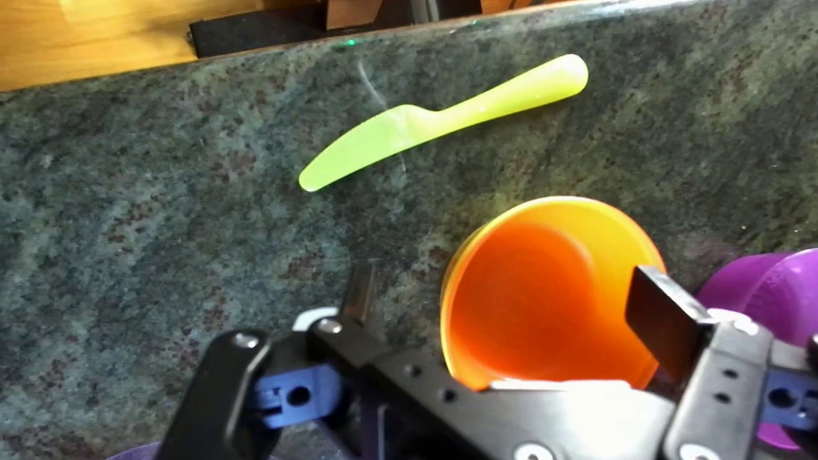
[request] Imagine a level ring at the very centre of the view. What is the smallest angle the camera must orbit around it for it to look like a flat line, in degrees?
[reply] 77 deg.
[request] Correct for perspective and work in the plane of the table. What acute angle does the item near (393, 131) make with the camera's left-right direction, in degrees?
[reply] 20 deg.
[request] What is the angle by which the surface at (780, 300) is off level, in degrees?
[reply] 4 deg.
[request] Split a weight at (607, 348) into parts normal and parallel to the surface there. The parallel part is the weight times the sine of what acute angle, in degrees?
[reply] 62 deg.
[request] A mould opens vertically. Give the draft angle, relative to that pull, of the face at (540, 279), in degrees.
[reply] 78 deg.
